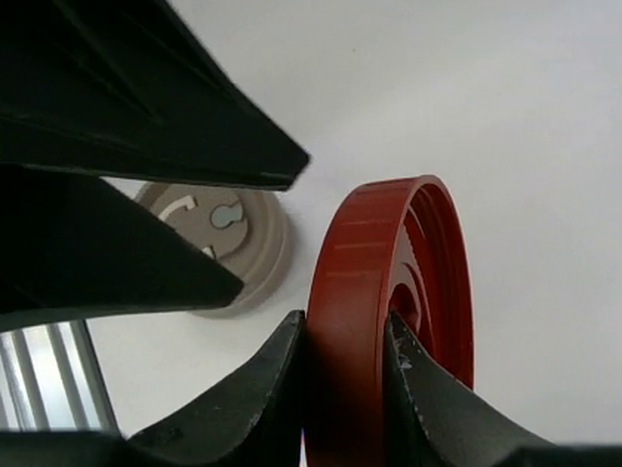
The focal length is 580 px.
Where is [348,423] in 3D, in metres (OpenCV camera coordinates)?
(0.008, 0.041, 0.126)

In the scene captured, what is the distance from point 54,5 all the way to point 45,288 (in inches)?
3.43

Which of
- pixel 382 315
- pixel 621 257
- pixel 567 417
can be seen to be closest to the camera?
pixel 382 315

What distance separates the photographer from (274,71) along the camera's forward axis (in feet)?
1.72

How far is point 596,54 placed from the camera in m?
0.47

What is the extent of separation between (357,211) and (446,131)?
0.35m

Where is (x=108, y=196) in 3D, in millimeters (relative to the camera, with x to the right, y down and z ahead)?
(-71, -13, 211)

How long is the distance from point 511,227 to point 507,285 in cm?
4.6

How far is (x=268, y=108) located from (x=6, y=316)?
0.36 meters

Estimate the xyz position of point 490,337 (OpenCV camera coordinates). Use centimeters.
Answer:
(13.2, 7.6, 41.6)

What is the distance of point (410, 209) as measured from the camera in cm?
18.7

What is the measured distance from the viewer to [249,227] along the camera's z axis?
0.42m

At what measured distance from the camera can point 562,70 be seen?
1.542 ft

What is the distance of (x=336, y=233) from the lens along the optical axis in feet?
0.48

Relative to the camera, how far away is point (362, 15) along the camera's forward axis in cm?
52.6

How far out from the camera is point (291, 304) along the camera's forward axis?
1.494 feet

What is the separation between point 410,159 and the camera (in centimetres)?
47.3

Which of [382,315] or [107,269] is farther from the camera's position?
[107,269]

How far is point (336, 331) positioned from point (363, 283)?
1.3 cm

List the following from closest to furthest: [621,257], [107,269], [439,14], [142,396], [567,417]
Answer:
[107,269]
[567,417]
[621,257]
[142,396]
[439,14]

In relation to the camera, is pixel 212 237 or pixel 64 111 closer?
pixel 64 111

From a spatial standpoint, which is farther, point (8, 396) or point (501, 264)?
point (8, 396)

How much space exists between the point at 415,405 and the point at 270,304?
377mm
